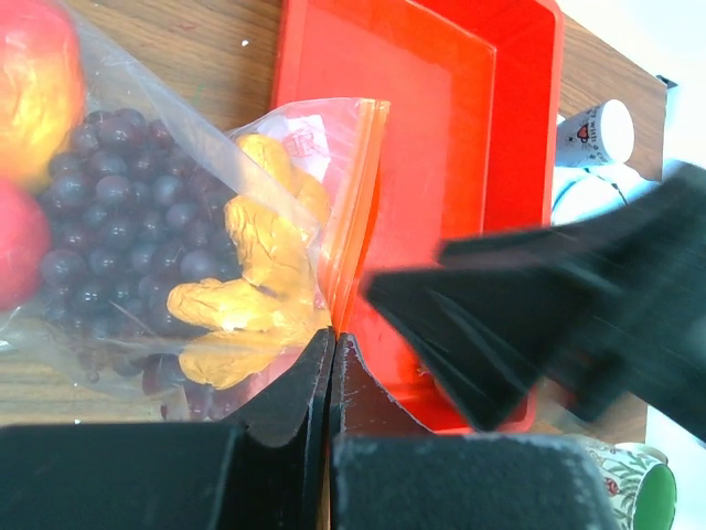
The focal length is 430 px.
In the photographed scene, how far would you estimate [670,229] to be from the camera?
11.1 centimetres

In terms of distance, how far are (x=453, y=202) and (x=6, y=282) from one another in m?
0.383

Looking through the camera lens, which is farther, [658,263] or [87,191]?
[87,191]

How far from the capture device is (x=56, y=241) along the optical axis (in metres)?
0.251

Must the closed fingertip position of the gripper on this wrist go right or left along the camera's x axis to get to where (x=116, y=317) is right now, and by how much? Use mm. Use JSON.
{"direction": "left", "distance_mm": 144}

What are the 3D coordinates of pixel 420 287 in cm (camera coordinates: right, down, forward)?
(2.3, 0.7, 16.3)

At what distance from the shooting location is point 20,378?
0.266 meters

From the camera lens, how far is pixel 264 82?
35.3 centimetres

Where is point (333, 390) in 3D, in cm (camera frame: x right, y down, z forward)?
(-0.6, 2.6, 9.3)

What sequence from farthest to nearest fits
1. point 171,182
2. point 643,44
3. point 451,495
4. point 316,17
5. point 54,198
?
point 643,44 → point 316,17 → point 171,182 → point 54,198 → point 451,495

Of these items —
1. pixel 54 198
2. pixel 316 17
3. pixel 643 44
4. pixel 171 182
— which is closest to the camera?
pixel 54 198

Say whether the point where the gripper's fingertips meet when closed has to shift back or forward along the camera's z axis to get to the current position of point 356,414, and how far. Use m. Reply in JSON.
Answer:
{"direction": "back", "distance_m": 0.069}

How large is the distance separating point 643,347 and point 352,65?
13.85 inches

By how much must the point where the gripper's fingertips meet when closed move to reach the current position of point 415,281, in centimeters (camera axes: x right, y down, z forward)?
(2.9, -2.0, 1.6)

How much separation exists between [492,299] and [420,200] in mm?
301

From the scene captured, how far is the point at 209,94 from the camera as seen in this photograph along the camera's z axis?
1.083ft

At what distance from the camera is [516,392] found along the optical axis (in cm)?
14.7

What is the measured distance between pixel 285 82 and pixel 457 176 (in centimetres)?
23.8

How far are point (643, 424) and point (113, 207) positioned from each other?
0.804 meters

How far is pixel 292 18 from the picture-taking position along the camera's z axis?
28.7 centimetres

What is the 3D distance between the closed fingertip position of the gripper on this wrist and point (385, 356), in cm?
27.4

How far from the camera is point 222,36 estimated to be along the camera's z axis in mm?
335

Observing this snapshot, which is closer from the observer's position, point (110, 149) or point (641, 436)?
point (110, 149)

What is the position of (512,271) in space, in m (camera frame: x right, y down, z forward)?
(0.050, 0.001, 0.142)

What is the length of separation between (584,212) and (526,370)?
512 mm

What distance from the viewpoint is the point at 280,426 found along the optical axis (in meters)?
0.072

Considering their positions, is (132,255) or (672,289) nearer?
(672,289)
